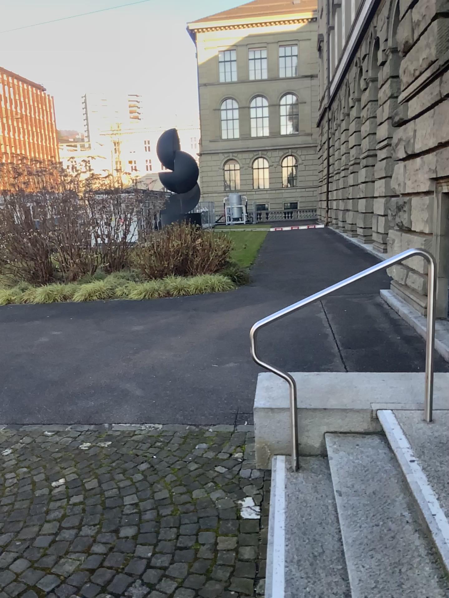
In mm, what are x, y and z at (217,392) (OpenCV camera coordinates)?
(-54, 894, 4434)

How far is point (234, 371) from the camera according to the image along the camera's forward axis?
4906mm

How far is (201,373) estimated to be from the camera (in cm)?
489

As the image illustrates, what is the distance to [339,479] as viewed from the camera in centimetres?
248

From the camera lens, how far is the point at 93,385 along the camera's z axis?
15.5 feet

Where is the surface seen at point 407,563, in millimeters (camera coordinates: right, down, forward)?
(703, 1039, 1904)

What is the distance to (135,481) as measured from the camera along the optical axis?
10.0 ft

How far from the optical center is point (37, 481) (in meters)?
3.11

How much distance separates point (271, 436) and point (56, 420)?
1939 mm

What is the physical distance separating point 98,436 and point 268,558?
1889 millimetres

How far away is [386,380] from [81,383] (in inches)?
113

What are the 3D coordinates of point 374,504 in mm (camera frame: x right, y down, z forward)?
(687, 969, 2264)

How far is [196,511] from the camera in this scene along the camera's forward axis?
271 centimetres

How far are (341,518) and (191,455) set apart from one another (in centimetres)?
135

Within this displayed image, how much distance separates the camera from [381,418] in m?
2.66

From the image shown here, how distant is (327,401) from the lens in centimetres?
312

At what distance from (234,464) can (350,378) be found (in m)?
0.96
